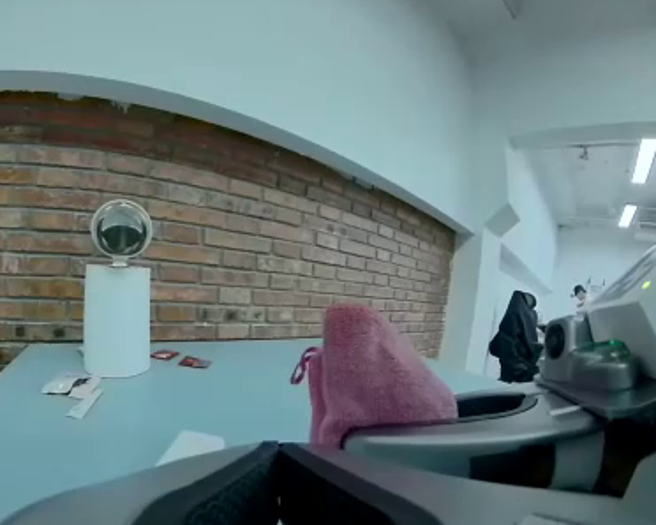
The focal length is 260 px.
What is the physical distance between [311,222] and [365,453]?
37.08 inches

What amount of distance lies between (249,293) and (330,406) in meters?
0.760

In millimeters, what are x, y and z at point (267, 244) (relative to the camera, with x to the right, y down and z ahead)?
(-200, -65, 879)

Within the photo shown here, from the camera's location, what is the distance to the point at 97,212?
16.76 inches

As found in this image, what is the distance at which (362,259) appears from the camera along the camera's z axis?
118.9 centimetres

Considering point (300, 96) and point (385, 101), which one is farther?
point (385, 101)

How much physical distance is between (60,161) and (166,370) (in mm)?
615

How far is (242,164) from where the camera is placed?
32.51 inches

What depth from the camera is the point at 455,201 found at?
60.48 inches

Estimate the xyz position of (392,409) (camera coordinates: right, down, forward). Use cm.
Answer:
(3.1, 6.4, 10.7)

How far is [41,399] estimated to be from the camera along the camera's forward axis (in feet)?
0.732

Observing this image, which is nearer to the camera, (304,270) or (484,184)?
(304,270)

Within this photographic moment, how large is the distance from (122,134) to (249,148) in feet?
1.281

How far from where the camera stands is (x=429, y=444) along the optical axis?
0.081m

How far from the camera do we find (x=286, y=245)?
0.929 metres

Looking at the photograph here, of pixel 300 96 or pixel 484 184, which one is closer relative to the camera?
pixel 300 96

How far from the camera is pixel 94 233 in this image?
432 millimetres

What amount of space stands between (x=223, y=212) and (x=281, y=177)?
255mm

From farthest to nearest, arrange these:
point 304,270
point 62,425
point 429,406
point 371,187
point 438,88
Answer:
point 438,88, point 371,187, point 304,270, point 62,425, point 429,406

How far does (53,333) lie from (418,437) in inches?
31.93

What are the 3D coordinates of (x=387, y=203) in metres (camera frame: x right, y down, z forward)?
(0.284, -0.285, 1.308)

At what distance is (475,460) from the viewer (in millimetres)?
72

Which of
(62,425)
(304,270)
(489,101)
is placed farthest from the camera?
(489,101)
